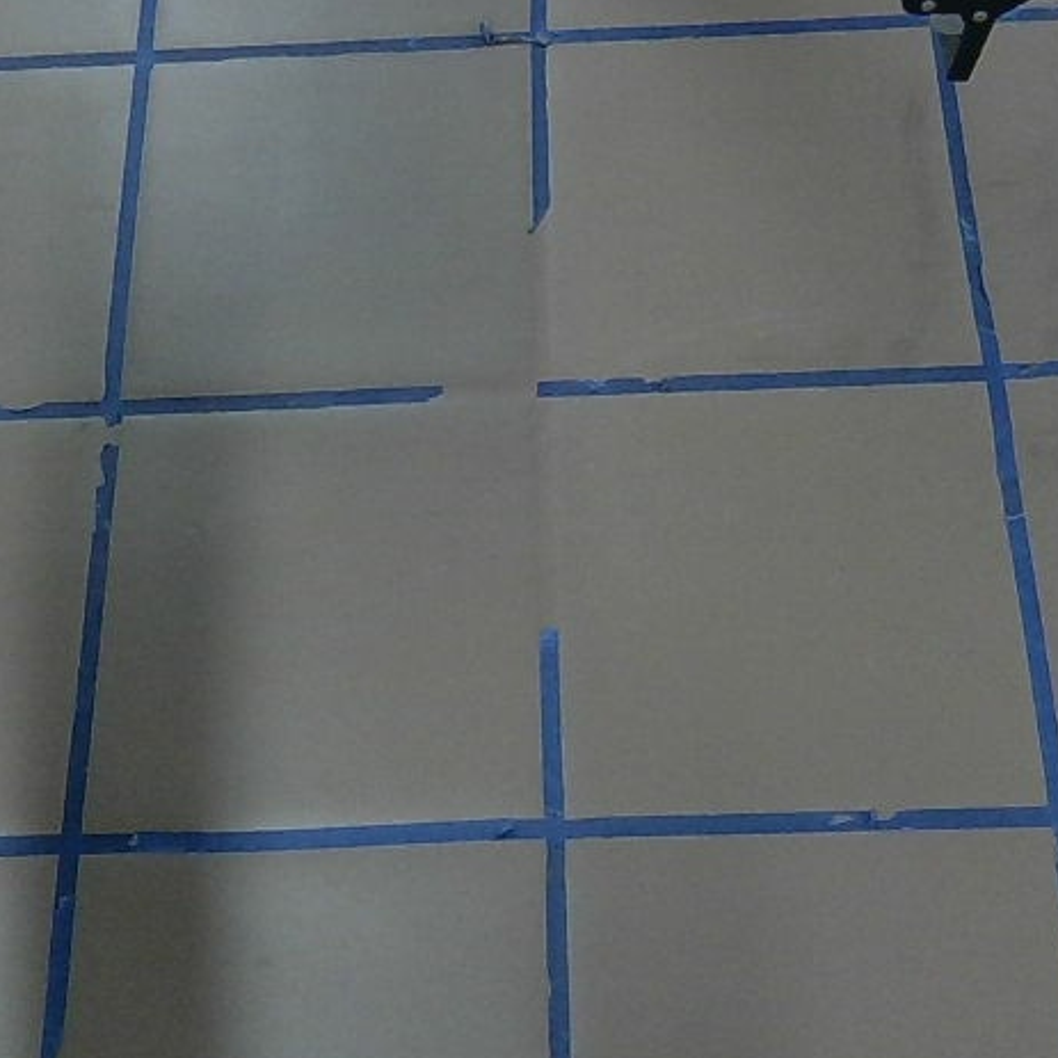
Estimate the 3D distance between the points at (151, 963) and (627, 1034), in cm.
23.0
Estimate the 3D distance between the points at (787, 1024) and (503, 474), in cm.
30.9
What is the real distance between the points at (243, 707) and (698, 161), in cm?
40.8
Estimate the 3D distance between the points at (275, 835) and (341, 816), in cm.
3.4
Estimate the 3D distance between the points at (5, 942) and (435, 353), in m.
0.375
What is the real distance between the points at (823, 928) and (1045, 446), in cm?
28.4
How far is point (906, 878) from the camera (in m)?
0.766
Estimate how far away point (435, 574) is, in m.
0.840
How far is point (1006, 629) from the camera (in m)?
0.814
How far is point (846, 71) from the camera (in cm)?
95.5
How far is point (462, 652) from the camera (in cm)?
82.6
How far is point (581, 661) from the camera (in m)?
0.816
